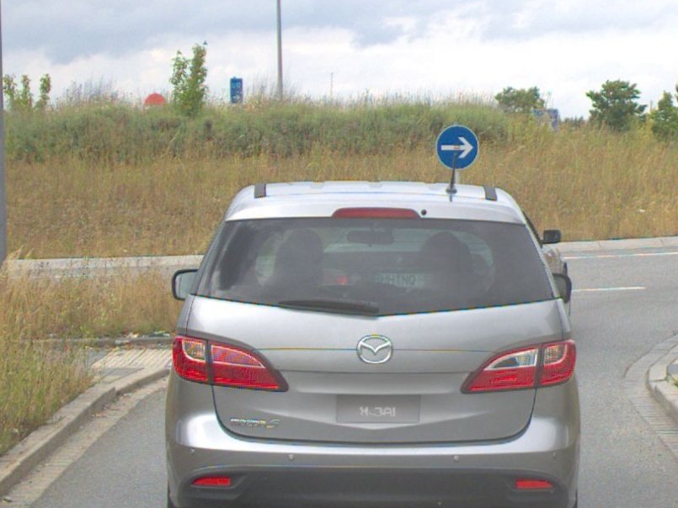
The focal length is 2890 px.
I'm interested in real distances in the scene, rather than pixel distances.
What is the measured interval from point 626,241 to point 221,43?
10954mm

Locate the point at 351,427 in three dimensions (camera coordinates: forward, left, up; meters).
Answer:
(11.44, -0.05, -0.69)

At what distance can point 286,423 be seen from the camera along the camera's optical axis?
451 inches

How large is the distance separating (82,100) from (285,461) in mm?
36340

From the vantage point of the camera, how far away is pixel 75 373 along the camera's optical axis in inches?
719

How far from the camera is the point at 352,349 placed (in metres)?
11.4

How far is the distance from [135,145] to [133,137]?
16cm

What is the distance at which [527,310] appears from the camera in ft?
37.5

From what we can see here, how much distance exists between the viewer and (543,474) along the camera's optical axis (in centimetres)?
1142

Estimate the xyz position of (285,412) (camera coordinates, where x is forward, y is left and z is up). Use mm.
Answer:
(11448, 212, -626)

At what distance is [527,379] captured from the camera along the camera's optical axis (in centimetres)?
1145

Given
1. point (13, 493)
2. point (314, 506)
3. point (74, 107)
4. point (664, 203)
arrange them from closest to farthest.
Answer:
1. point (314, 506)
2. point (13, 493)
3. point (664, 203)
4. point (74, 107)

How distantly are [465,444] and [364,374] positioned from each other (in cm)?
49

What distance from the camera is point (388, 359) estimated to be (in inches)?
448

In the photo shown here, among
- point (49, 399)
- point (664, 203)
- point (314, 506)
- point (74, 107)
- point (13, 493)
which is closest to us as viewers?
point (314, 506)

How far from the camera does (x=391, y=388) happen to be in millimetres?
11408

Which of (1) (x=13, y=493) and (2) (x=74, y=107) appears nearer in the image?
(1) (x=13, y=493)

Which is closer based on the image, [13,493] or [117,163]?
[13,493]

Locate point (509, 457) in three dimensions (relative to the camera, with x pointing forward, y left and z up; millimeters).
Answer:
(11408, -673, -798)

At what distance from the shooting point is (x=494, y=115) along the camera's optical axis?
154ft

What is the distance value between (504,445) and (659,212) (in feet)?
93.5

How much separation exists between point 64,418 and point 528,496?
610cm
